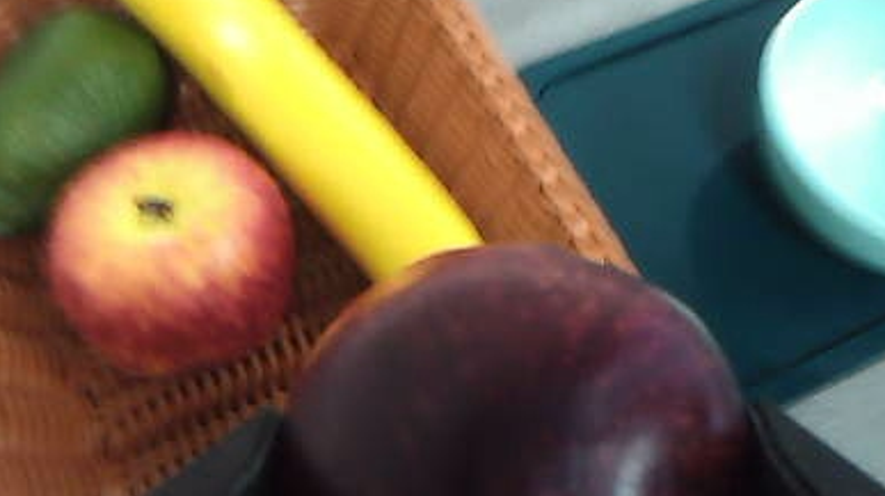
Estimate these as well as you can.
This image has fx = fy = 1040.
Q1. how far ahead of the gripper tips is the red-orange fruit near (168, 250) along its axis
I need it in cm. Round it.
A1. The red-orange fruit near (168, 250) lies ahead of the gripper tips, along the gripper axis, by 16 cm.

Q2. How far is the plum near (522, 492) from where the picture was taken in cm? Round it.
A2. From the viewpoint of this photo, the plum near (522, 492) is 9 cm away.

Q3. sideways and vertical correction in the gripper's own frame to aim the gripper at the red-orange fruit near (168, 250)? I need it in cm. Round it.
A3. Aligning the claw with the red-orange fruit near (168, 250) in the gripper's frame takes 10 cm left and 5 cm down.

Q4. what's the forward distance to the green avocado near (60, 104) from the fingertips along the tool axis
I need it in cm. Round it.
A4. Measured along the approach axis, the fingertips are short of the green avocado near (60, 104) by 21 cm.

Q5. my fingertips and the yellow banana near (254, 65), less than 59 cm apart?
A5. yes

